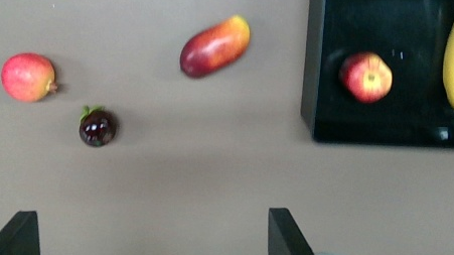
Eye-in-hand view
Along the gripper's pointing direction, the mango-shaped fruit lies ahead of the fingertips by 41.8 centimetres.
Depth aside, aligning with the mango-shaped fruit needs a move of 5.9 centimetres to the right and 6.1 centimetres up.
